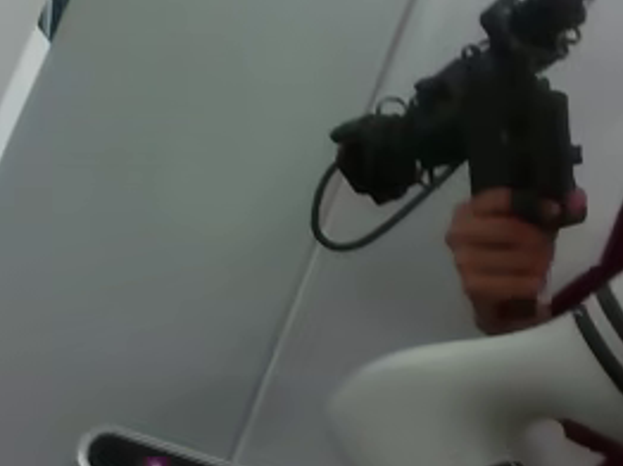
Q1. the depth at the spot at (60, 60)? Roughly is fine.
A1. approximately 1.5 meters

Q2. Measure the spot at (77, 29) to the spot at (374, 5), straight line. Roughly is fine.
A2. approximately 0.3 meters

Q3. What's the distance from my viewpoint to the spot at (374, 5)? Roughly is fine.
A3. approximately 1.5 meters

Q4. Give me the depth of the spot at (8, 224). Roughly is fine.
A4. approximately 1.5 meters

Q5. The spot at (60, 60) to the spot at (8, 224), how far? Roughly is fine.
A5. approximately 0.2 meters

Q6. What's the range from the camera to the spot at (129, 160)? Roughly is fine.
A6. approximately 1.5 meters

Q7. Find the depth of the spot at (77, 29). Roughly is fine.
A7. approximately 1.5 meters

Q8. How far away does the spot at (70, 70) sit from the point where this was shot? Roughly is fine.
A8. approximately 1.5 meters

